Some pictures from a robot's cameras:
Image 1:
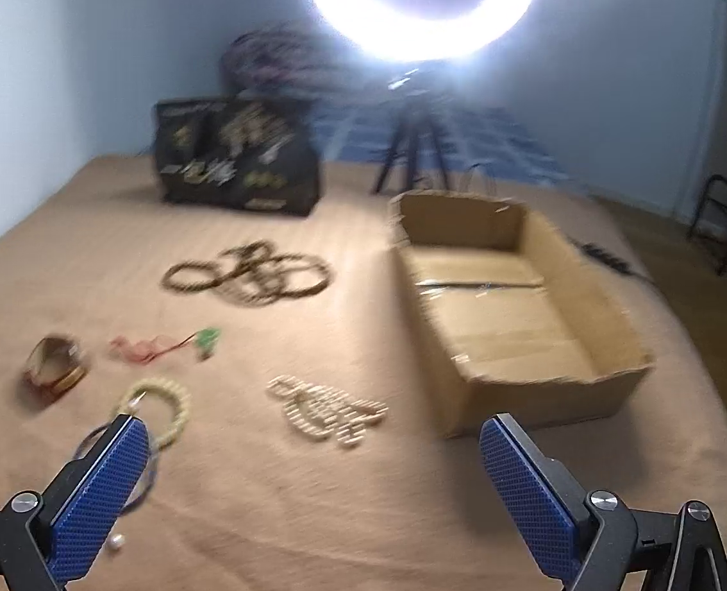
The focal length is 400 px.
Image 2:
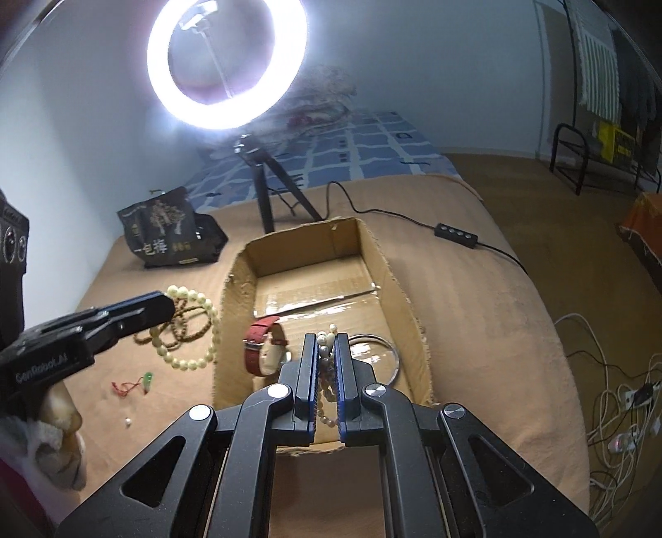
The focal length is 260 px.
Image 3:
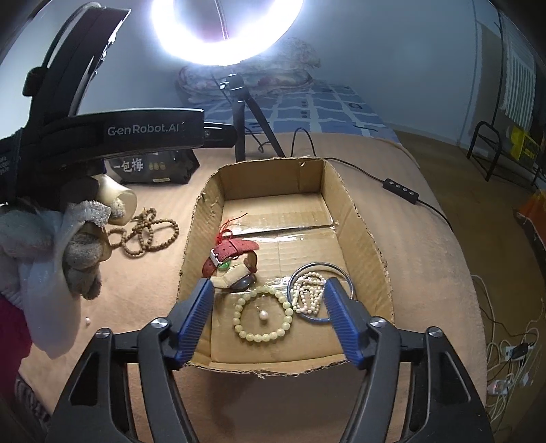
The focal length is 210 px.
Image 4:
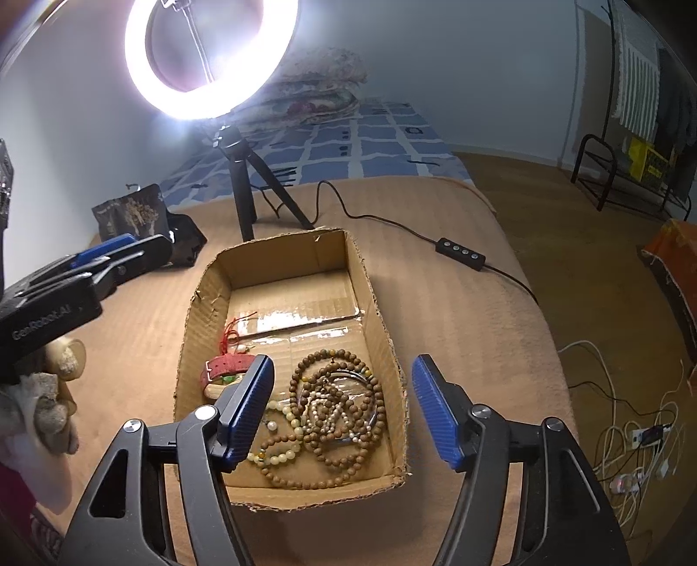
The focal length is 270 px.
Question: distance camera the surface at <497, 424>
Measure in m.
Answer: 0.065

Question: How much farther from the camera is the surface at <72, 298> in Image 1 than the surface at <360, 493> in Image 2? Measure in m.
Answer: 0.172

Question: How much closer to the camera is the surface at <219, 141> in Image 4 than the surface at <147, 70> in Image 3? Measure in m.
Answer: 0.375

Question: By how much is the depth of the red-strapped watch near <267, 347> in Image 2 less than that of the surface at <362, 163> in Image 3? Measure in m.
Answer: 0.152

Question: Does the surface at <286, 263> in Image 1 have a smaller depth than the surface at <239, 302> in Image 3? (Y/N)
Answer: N

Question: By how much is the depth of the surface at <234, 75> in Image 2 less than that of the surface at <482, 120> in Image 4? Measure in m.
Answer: 0.959

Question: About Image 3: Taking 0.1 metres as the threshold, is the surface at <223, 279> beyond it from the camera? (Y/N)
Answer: Y

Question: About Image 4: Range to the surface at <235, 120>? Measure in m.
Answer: 0.873

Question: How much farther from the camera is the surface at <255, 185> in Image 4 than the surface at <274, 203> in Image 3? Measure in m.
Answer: 0.256

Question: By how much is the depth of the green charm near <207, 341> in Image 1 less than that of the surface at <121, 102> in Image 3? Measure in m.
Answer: 0.285

